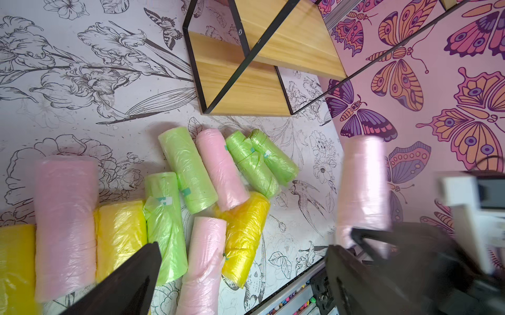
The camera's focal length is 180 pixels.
[request] Should someone behind the camera, looking the same way, grab the pink roll seen at x=65, y=199 with their right or left hand to avoid reaching across their body?
[reply] left
[request] Which direction, as seen by the camera, would carry the pink roll seen at x=65, y=199 away from the lime green roll seen at x=248, y=159 rather than toward it: right or left?
[reply] left
[request] Is `depth(the lime green roll seen at x=248, y=159) - depth(the pink roll seen at x=65, y=199)` negative or positive?
[reply] positive
